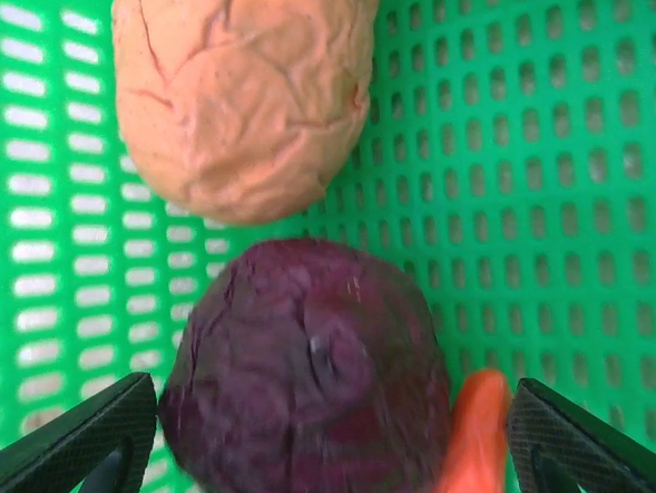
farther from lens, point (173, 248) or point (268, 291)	point (173, 248)
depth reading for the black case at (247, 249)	can't see any black case
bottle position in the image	bottle not found
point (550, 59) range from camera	0.104 m
